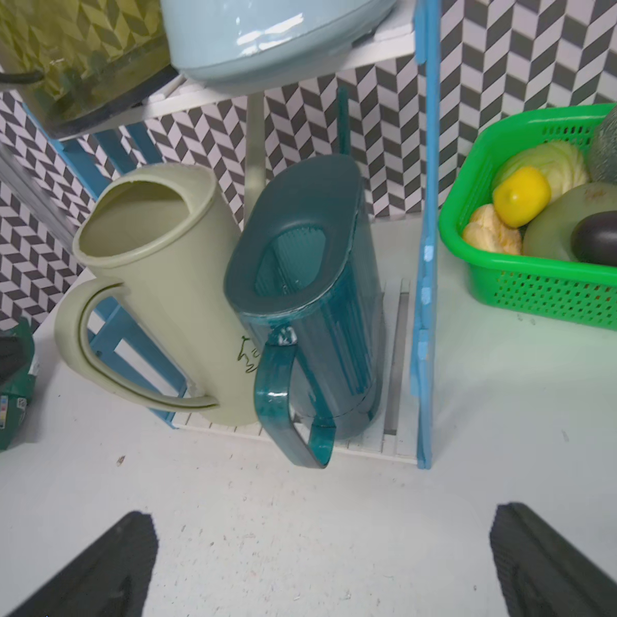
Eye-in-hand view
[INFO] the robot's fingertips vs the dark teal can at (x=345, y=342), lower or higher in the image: lower
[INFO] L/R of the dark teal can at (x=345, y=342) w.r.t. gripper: right
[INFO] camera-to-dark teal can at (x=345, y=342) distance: 24.1 centimeters
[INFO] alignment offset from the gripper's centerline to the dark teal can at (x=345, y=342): right: 3.3 centimeters and down: 3.4 centimeters
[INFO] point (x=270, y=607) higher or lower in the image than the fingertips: lower
